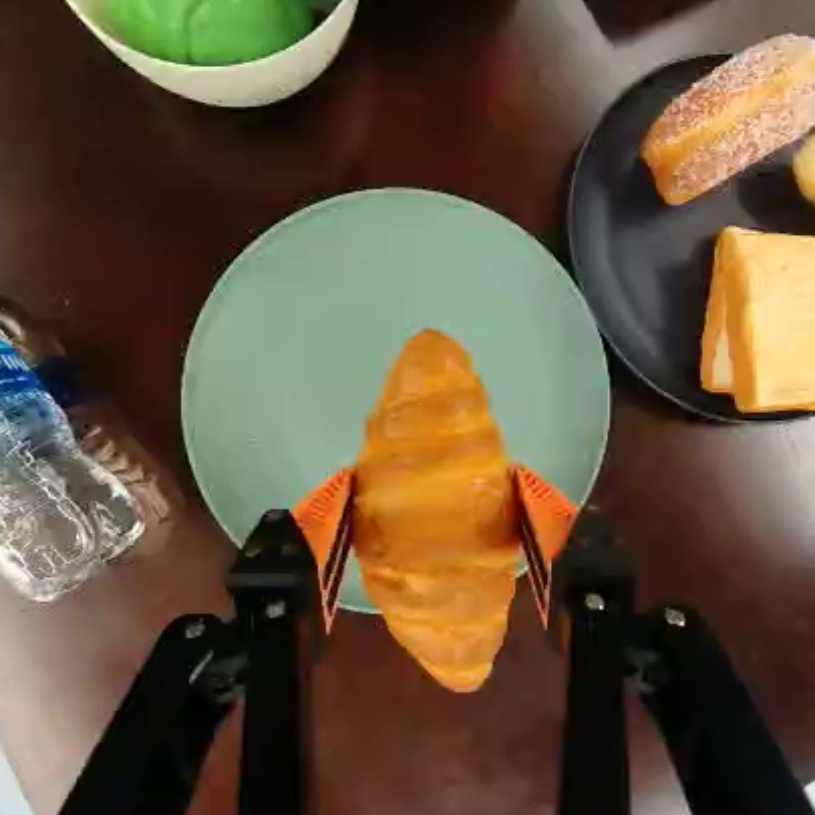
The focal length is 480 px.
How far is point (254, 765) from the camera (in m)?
0.09
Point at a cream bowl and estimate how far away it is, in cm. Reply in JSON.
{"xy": [254, 79], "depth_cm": 25.9}
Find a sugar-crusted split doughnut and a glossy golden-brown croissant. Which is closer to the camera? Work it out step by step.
Sugar-crusted split doughnut: at (743, 117), depth: about 27.6 cm
Glossy golden-brown croissant: at (435, 512), depth: about 16.6 cm
Depths: 16.6 < 27.6
Answer: glossy golden-brown croissant
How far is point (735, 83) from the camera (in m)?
0.28
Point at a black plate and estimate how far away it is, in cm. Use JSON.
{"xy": [602, 288], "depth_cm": 31.6}
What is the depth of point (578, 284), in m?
0.31
